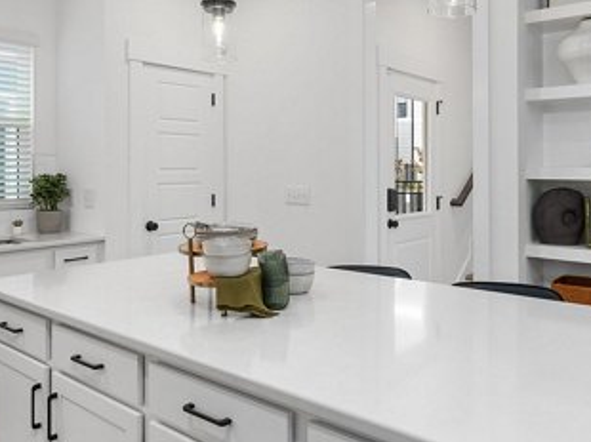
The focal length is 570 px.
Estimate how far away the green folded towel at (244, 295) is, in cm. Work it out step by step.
Edges: (218, 310), (275, 310)
Physical size ≈ 16.0 cm
Size in the image = 275 − 218 = 57 px
Distance from the camera = focal length × physical size ÷ size in the image = 570 × 16.0 ÷ 57 = 160.0 cm
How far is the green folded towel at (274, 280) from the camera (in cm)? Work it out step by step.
Edges: (271, 249), (278, 311)
Physical size ≈ 18.1 cm
Size in the image = √((278 − 271)² + (311 − 249)²) = 62 px
Distance from the camera = focal length × physical size ÷ size in the image = 570 × 18.1 ÷ 62 = 166.4 cm
